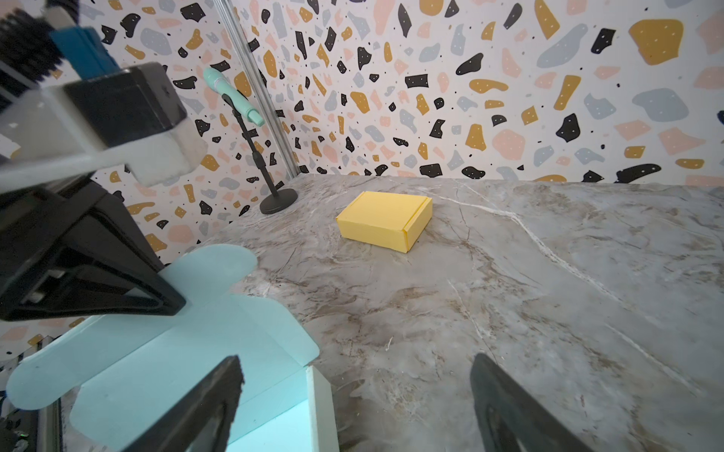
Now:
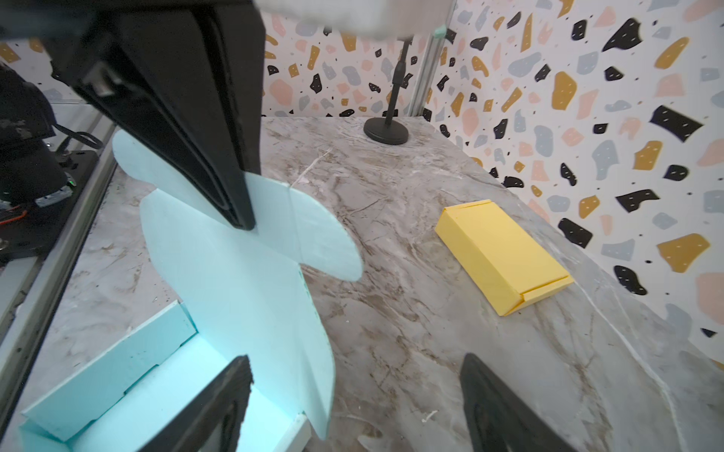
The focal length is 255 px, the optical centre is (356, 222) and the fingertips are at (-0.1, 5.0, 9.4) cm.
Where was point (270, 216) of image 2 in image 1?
[192, 283]
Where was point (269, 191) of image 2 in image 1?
[179, 268]
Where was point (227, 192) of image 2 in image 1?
[158, 289]
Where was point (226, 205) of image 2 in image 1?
[160, 302]
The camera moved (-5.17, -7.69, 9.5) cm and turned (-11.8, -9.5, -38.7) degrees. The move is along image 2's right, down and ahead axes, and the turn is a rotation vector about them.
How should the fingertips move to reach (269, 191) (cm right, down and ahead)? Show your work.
Match in image 1: (179, 268)
Lens distortion: small, but non-square pixels can throw off triangulation
Estimated depth ≈ 10.3 cm
Right of the camera = (x - centre x) * depth / focal length = (269 - 356) * 10.3 / 255 = -3.5 cm
Down from the camera = (y - centre y) * depth / focal length = (191 - 222) * 10.3 / 255 = -1.3 cm
Offset = (right, down, depth) - fingertips = (-3.5, -1.3, 10.3) - (-0.1, 5.0, 9.4) = (-3.4, -6.3, 0.9) cm
Between the fingers? no
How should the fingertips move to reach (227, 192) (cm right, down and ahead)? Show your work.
Match in image 1: (158, 289)
Lens distortion: small, but non-square pixels can throw off triangulation
Estimated depth ≈ 10.5 cm
Right of the camera = (x - centre x) * depth / focal length = (227 - 356) * 10.5 / 255 = -5.3 cm
Down from the camera = (y - centre y) * depth / focal length = (192 - 222) * 10.5 / 255 = -1.2 cm
Offset = (right, down, depth) - fingertips = (-5.3, -1.2, 10.5) - (-0.1, 5.0, 9.4) = (-5.2, -6.2, 1.1) cm
Between the fingers? no
